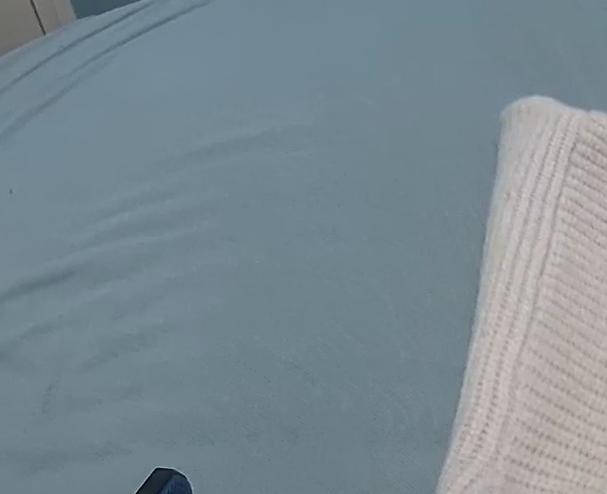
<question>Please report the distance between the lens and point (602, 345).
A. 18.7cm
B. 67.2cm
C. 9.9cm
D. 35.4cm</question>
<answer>A</answer>
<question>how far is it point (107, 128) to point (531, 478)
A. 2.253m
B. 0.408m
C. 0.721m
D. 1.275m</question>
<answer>B</answer>
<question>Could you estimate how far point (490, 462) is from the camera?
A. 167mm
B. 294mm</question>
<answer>A</answer>
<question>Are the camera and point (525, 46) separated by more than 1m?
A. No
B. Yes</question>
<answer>A</answer>
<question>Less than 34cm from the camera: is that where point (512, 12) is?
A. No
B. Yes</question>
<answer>A</answer>
